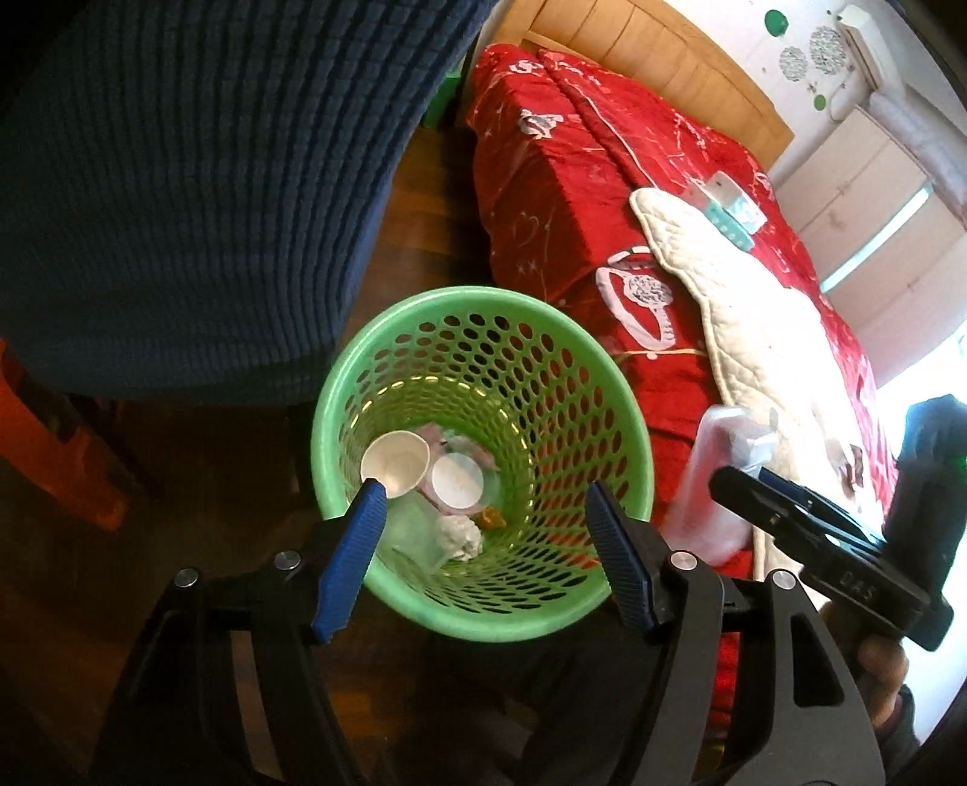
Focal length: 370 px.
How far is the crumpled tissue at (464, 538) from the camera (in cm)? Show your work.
True size ≈ 5.3 cm
Opposite edges: (437, 538), (483, 538)
Apparent size = 483 - 437 = 46 px
Distance from the camera = focal length * true size / apparent size = 370 * 5.3 / 46 = 42.6 cm
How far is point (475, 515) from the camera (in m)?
0.45
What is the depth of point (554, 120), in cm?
68.1
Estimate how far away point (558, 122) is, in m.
0.68
